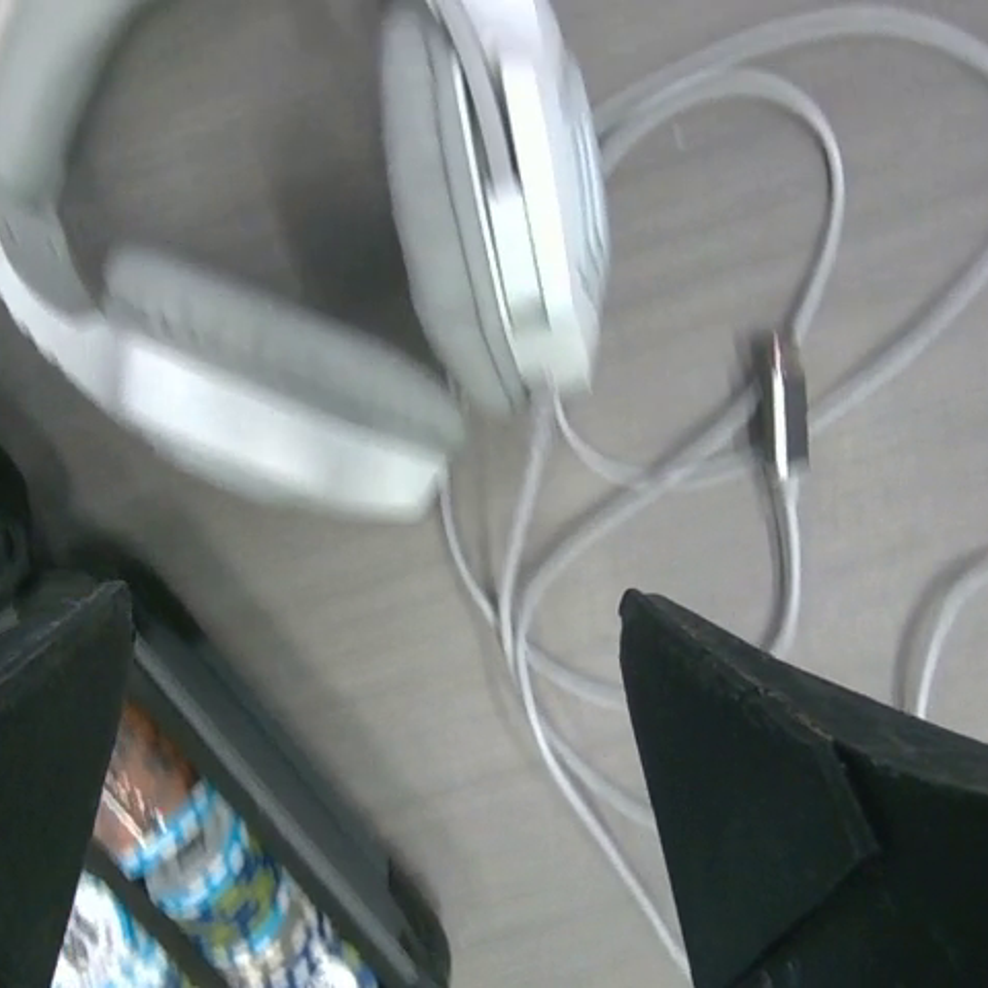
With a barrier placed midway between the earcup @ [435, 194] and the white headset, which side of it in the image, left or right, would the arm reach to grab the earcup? right
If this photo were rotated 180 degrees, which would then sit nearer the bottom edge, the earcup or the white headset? the earcup
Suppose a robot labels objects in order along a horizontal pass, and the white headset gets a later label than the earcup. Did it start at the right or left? right
